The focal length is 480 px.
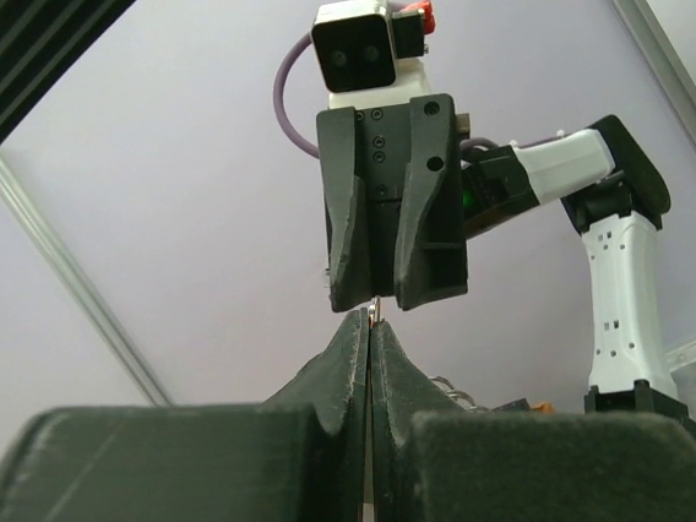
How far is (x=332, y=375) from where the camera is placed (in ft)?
0.31

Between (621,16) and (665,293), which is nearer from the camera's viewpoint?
(621,16)

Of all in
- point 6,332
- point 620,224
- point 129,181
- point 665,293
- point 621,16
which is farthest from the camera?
point 6,332

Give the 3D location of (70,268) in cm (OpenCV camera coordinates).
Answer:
(-54.1, 1.6, 95.5)

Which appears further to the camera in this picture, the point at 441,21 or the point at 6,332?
the point at 6,332

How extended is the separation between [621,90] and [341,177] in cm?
59.6

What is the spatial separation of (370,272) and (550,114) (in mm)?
553

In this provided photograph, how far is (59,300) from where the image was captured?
942mm

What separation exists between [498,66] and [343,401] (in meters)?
0.70

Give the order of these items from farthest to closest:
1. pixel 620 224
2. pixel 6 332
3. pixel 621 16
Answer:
1. pixel 6 332
2. pixel 621 16
3. pixel 620 224

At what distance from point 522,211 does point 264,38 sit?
0.56 m

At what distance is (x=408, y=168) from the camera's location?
8.76 inches

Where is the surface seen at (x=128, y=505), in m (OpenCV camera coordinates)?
(-0.014, 0.016, 0.031)

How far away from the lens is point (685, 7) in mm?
2816

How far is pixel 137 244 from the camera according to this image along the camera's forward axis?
0.91 m

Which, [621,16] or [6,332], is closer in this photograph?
[621,16]

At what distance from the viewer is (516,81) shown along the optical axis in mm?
675

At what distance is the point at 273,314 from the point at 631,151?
612 mm

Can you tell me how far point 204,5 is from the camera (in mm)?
770

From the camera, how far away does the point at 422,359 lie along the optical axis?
0.81m

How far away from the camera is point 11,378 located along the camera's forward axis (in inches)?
39.98

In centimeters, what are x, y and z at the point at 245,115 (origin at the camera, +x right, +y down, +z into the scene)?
(-16.7, -23.8, 79.5)

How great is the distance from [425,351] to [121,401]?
607 mm
